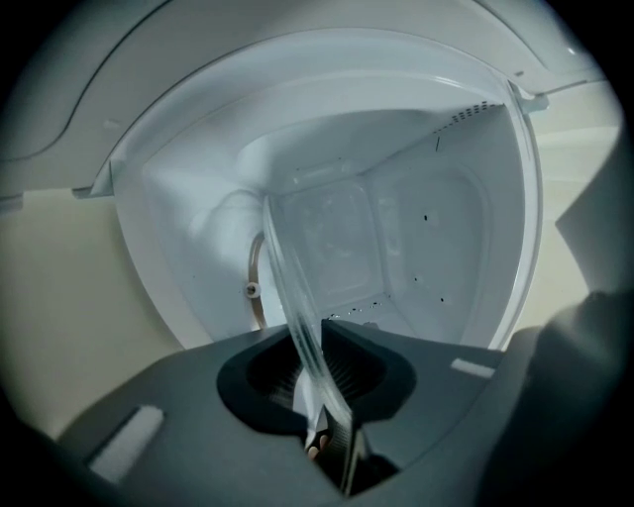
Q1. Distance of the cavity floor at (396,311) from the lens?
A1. 0.277 meters

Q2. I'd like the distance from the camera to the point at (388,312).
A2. 0.283 meters

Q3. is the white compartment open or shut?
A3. open

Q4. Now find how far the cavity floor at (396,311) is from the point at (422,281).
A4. 0.110 meters

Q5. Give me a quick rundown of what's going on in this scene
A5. A dark gripper is holding a clear, thin glass plate edge-on at the opening of a white, box-shaped appliance interior. A curved brown piece with a small pale wheel sits inside on the left, and the right wall has a patch of small vent holes plus some dark specks. Cream-coloured surfaces show on both sides of the opening.

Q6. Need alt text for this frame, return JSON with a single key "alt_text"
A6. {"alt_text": "Wrist camera view of a dark gripper holding a clear glass plate edge-on in front of a white appliance cavity"}

